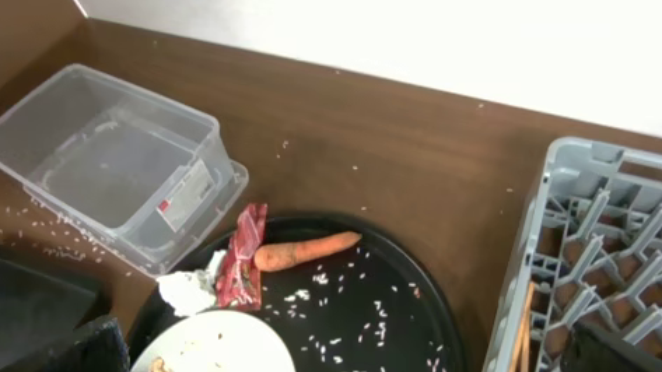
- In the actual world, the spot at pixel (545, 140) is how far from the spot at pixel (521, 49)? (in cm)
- 12.6 cm
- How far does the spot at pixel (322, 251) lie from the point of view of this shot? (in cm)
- 53.5 cm
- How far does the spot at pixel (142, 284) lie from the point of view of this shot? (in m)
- 0.568 m
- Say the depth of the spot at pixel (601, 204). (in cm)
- 47.6 cm
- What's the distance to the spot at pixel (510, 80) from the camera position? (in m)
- 0.619 m
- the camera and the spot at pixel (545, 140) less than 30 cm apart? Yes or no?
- No
